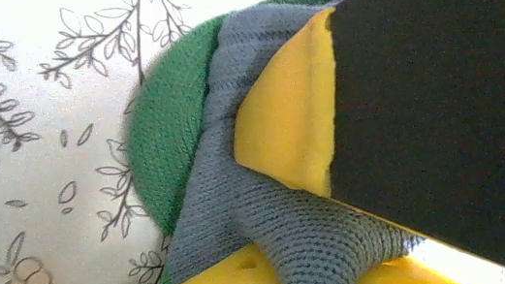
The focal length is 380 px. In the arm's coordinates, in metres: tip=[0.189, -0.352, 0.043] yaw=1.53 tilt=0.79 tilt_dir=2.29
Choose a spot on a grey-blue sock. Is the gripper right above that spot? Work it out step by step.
Grey-blue sock: at (275, 215)
Where the gripper would land: (257, 243)
Offset right in the image ≈ -0.018 m (measured in the arm's xy plane; from this camera angle, the point appears right of the landing spot)
Offset up in the image ≈ 0.015 m
Image right, in the arm's axes = (cos(yaw), sin(yaw)) = (cos(1.53), sin(1.53)) = (0.041, 0.999)
Image up, in the arm's axes = (-sin(yaw), cos(yaw)) = (-0.999, 0.041)
Move = offset right * image right + offset up * image up = -0.018 * (0.041, 0.999) + 0.015 * (-0.999, 0.041) = (-0.016, -0.017) m
New position = tip + move = (0.189, -0.352) + (-0.016, -0.017) = (0.173, -0.369) m
Distance to move = sqrt((-0.016)^2 + (-0.017)^2) = 0.023 m
Lined up (within 0.02 m)? 0.023 >= 0.02, so no
